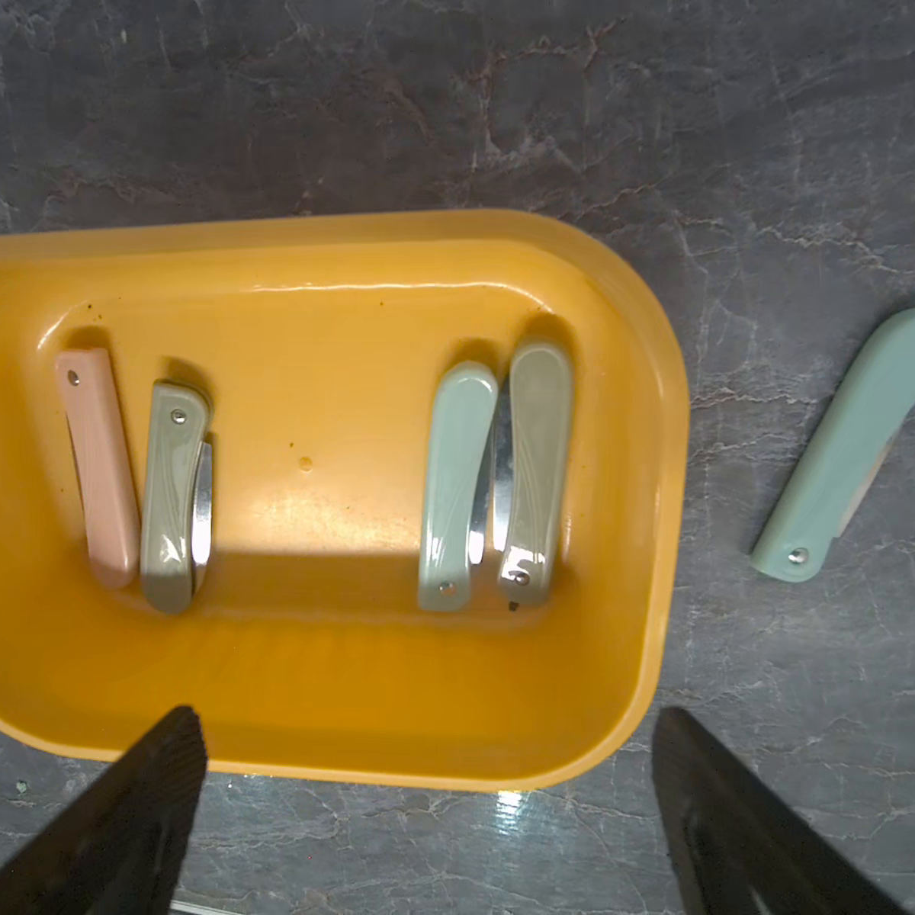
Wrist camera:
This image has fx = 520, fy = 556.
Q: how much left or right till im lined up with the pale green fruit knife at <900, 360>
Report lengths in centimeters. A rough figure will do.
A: Right: 16 centimeters
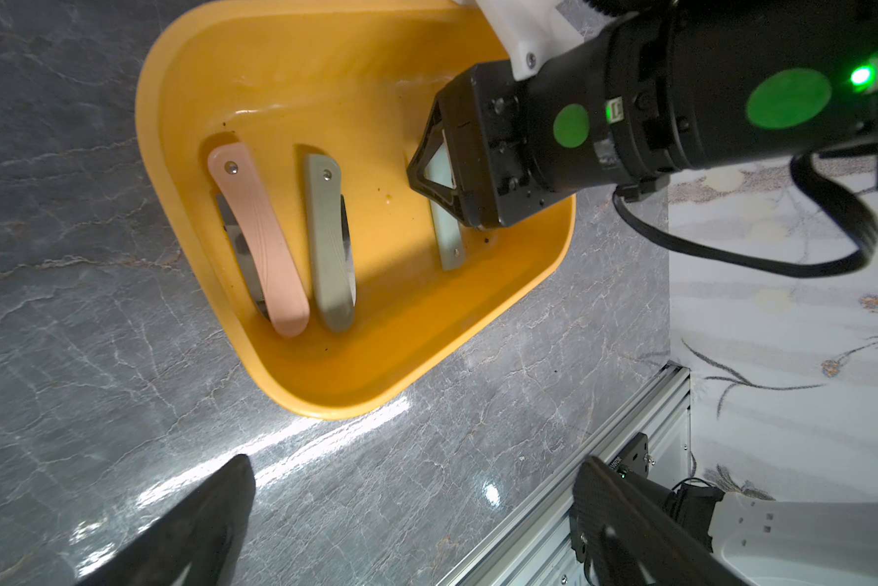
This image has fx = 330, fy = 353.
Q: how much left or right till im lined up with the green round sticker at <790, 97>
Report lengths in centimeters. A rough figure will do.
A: Right: 10 centimeters
